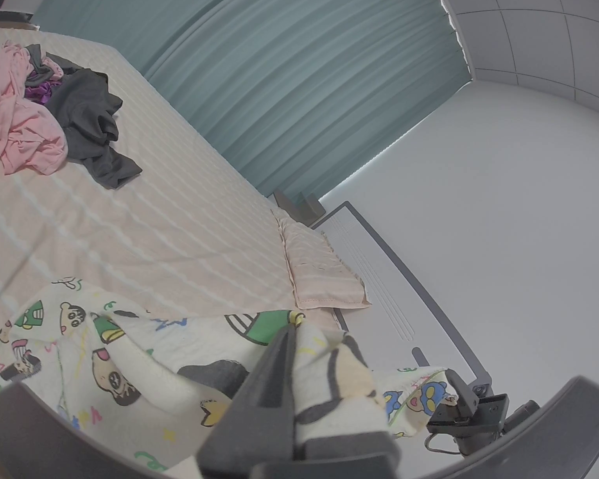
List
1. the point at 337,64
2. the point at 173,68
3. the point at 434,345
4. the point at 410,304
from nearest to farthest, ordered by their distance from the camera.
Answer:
the point at 434,345, the point at 410,304, the point at 173,68, the point at 337,64

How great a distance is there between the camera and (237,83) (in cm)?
115.1

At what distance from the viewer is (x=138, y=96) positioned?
25.48 inches

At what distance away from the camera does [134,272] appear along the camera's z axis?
30.6cm

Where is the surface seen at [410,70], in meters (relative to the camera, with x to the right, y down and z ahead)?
(0.991, -1.462, 1.275)

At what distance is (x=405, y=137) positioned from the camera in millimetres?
1621

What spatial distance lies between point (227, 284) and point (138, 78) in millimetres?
1252

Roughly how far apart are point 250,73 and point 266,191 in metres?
0.965

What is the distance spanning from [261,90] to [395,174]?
3.931ft

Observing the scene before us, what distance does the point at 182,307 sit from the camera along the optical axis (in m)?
0.359

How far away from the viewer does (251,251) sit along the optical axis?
760 millimetres

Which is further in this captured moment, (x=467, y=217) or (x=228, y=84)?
(x=228, y=84)

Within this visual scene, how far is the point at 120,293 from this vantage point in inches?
10.10

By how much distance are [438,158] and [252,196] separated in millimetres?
1352

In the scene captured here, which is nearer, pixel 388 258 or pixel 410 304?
pixel 410 304

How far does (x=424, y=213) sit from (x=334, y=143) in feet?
3.142

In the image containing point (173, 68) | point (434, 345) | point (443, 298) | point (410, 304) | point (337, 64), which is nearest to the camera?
point (434, 345)

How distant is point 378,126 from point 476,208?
1.128 m

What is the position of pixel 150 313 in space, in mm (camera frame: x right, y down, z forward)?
(-255, 131, 290)

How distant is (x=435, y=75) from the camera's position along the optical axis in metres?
1.321

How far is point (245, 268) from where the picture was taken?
648 millimetres

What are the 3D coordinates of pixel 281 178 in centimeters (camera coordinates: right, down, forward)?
(-15.6, -53.3, 171.0)

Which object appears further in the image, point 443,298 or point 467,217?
point 467,217
